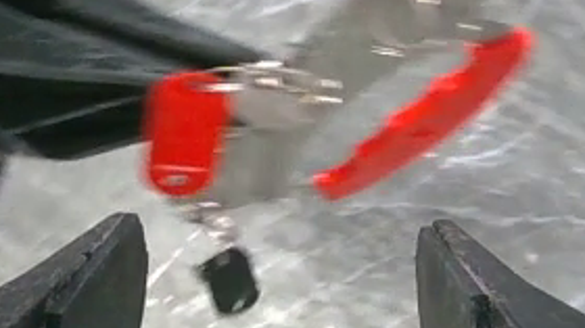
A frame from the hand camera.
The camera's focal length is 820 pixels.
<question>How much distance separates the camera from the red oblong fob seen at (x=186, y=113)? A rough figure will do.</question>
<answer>24 cm</answer>
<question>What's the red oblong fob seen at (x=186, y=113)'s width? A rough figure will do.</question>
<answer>2 cm</answer>
